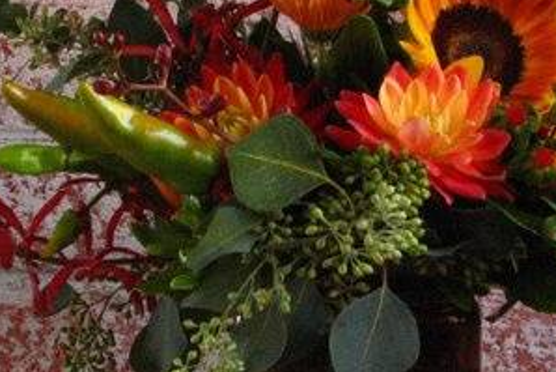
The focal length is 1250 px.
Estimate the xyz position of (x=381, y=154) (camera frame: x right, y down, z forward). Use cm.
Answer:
(4, -1, 54)

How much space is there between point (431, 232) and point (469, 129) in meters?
0.07

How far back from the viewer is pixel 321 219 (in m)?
0.53

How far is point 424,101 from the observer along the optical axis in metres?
0.54

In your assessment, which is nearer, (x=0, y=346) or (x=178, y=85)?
(x=178, y=85)

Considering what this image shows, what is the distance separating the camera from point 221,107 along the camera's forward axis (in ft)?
1.76

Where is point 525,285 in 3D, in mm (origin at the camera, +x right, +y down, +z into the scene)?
(117, 47, 596)

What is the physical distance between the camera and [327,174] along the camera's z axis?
559 millimetres

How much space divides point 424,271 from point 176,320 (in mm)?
123

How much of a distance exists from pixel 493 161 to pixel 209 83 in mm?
138

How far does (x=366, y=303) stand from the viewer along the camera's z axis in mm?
560

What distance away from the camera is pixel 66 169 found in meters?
0.61

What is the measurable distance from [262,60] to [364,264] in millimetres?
142

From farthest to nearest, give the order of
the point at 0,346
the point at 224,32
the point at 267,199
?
the point at 0,346
the point at 224,32
the point at 267,199

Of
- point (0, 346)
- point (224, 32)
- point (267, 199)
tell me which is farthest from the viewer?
point (0, 346)

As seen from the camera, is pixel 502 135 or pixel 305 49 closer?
pixel 502 135

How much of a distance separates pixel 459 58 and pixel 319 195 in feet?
0.33

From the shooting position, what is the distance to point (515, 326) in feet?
3.45

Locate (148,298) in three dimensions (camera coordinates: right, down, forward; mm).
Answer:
(-67, 57, 651)

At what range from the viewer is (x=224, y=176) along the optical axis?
0.57 metres

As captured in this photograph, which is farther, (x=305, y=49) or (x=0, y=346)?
(x=0, y=346)

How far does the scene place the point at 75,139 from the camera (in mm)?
565

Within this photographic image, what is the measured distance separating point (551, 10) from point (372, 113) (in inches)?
4.6
